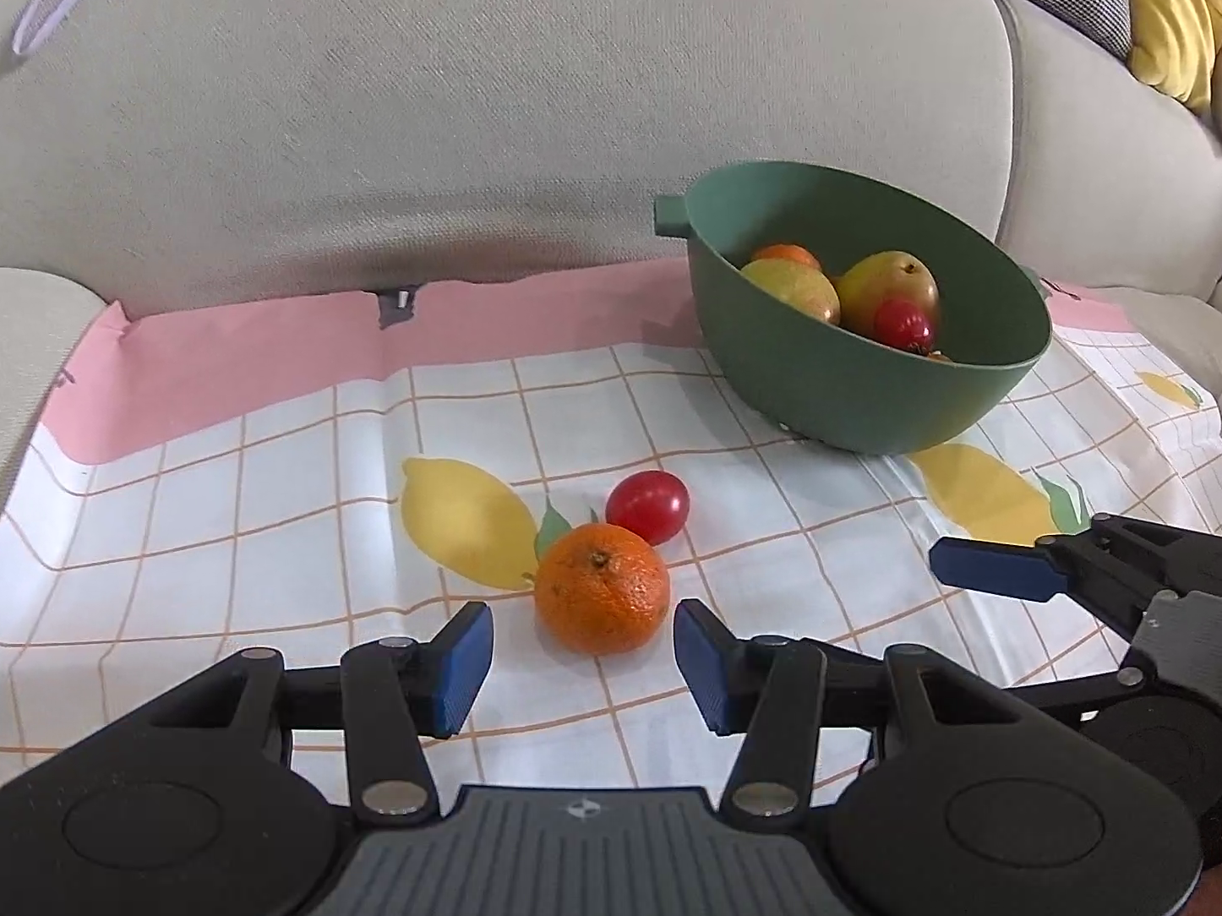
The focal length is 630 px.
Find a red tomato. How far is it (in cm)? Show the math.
Position in the image: (648, 506)
Opposite edges: (615, 486), (686, 522)
Apparent size = sqrt((686 - 615)^2 + (522 - 486)^2) = 80 px
Real size: about 2.9 cm
Distance from the camera = focal length * real size / apparent size = 630 * 2.9 / 80 = 22.8 cm
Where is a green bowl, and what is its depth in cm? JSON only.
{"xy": [867, 374], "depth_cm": 22.1}
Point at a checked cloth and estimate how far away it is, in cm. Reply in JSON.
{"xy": [242, 509], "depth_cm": 23.6}
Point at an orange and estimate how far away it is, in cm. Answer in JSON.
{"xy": [602, 589], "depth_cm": 19.4}
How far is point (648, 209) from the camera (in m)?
0.385
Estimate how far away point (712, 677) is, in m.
0.105
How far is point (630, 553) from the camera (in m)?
0.200
